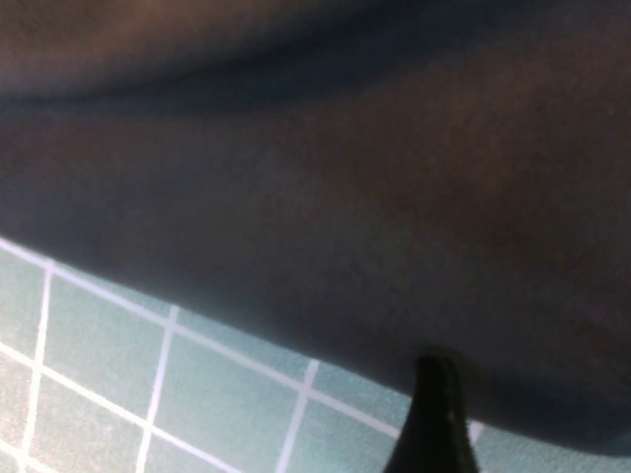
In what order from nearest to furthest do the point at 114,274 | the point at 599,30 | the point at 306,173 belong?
the point at 599,30, the point at 306,173, the point at 114,274

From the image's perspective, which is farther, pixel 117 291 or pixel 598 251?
pixel 117 291

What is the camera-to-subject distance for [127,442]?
0.704 feet

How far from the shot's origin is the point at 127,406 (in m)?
0.212

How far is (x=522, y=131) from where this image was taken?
0.135m

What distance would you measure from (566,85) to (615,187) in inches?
1.01

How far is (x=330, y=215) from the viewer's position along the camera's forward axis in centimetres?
15.7

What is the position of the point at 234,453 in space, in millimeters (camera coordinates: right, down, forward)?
(-26, 71, 196)

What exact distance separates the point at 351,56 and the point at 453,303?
66 millimetres

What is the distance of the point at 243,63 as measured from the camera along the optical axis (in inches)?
6.14

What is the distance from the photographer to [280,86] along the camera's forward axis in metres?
0.155

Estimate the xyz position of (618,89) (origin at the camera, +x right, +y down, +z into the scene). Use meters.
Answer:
(0.066, -0.032, 0.126)

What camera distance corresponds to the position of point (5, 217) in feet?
0.675

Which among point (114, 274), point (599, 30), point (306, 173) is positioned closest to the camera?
point (599, 30)

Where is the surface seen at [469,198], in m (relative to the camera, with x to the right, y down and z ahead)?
(0.037, -0.009, 0.143)

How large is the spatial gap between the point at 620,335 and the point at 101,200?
149 millimetres

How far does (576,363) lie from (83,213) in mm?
149

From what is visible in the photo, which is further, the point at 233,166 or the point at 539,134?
the point at 233,166

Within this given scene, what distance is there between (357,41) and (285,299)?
2.83 inches

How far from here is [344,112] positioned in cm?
15.0

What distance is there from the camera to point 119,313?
20.5 centimetres

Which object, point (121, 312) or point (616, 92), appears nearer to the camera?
point (616, 92)

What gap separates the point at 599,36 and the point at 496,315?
2.66 inches
